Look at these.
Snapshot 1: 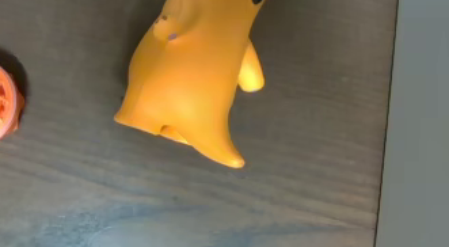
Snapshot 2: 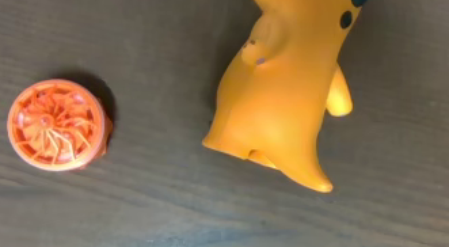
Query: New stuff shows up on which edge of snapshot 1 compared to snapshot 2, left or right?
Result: Right.
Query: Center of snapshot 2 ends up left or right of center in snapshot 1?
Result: Left.
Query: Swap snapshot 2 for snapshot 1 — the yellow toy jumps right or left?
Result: Left.
